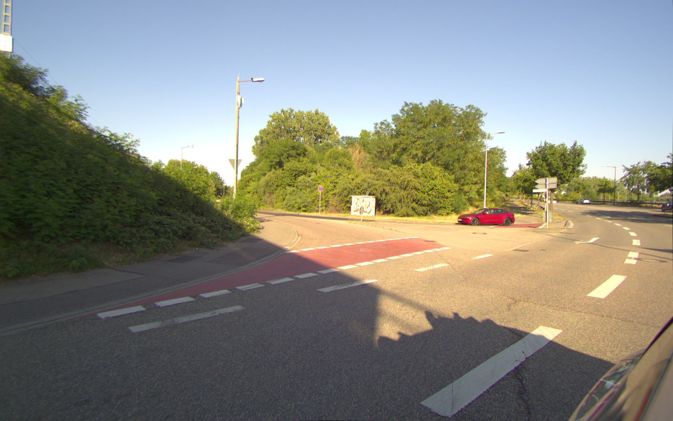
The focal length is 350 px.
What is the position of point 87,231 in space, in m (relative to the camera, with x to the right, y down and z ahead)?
(-5.37, 0.52, 7.63)

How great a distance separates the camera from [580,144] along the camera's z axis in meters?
35.6

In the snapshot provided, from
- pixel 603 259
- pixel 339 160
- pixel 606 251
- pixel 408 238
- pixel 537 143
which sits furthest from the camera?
pixel 339 160

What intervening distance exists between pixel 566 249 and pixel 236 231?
12066 millimetres

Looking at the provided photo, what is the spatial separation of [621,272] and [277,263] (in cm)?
823

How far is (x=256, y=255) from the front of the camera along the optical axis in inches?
381

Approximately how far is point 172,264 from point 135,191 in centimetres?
286

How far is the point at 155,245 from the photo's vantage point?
8.85 metres

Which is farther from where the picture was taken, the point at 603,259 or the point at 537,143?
the point at 537,143

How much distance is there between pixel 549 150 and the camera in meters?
36.6

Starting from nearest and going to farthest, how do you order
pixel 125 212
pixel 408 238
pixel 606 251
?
1. pixel 125 212
2. pixel 606 251
3. pixel 408 238

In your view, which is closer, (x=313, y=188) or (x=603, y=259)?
(x=603, y=259)

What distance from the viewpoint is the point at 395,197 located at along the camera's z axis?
35754mm

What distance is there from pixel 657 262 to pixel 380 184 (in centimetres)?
2678

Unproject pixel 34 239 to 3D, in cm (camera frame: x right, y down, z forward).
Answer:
(-601, 63, 704)

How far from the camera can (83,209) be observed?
8.38 m

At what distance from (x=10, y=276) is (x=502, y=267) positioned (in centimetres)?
1018

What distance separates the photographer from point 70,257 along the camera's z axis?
6959 mm

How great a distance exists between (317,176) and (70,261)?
3697cm

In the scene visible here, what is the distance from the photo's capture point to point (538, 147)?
122ft

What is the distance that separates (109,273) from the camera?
685cm

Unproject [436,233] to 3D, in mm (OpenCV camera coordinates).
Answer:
(5375, 1335, 17815)

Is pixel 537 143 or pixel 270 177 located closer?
pixel 537 143
